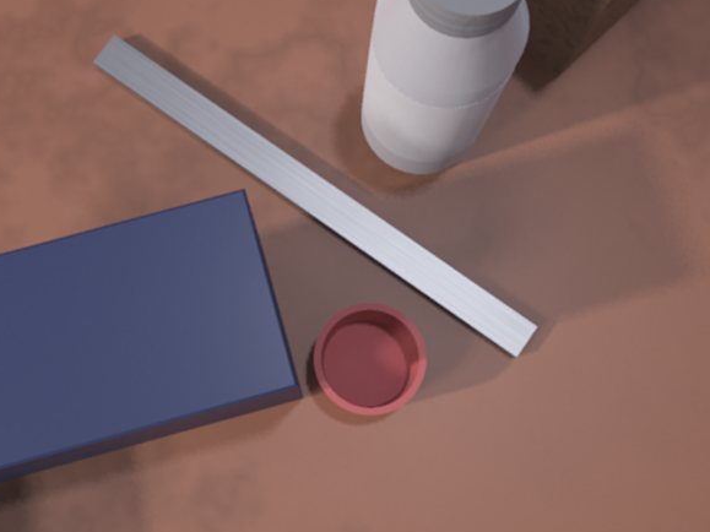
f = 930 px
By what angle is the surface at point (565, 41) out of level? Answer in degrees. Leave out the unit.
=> 90
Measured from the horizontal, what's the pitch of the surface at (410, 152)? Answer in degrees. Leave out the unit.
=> 90
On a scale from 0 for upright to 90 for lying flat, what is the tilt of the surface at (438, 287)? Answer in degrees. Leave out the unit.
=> 90
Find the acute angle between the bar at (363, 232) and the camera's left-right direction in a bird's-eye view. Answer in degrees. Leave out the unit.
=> 35
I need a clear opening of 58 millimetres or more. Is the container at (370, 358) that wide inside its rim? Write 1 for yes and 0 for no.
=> 0
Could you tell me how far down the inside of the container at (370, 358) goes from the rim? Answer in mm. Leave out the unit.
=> 20
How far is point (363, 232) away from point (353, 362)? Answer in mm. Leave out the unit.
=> 45
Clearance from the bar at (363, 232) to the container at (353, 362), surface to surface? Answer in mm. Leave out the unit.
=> 14
